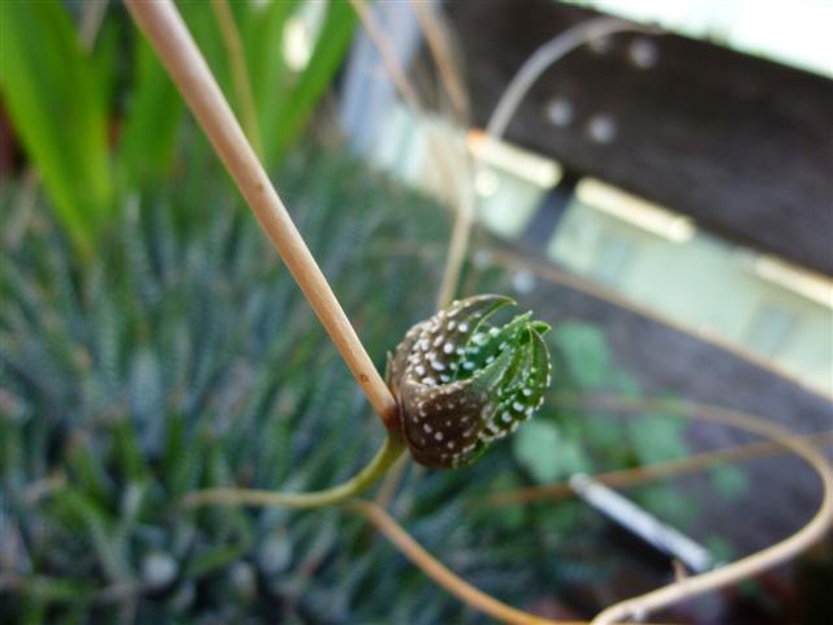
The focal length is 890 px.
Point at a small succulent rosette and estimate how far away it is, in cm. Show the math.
Location: (467, 379)
Endpoints: (409, 447), (526, 313)
Size in pixels = √((526 - 409)² + (447 - 313)²) = 178 px
Actual size ≈ 2.1 cm
Distance = focal length · actual size / size in pixels = 890 · 2.1 / 178 = 10.5 cm
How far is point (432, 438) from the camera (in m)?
0.103
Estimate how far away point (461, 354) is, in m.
0.106
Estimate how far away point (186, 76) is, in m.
0.094
